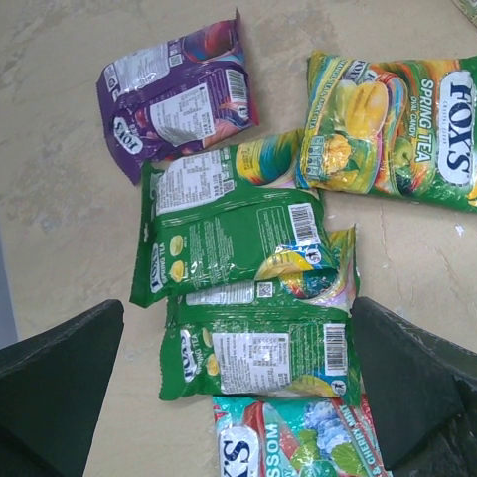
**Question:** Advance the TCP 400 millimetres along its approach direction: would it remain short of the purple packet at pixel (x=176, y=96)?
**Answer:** Nope

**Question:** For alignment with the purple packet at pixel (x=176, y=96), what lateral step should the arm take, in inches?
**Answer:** Left 2.5 inches

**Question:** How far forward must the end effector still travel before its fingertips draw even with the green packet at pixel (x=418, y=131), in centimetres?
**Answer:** Approximately 18.0 centimetres

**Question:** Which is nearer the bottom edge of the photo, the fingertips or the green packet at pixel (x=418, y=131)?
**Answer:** The fingertips

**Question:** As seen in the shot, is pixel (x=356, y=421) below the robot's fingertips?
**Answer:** Yep

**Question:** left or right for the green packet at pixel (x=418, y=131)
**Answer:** Right

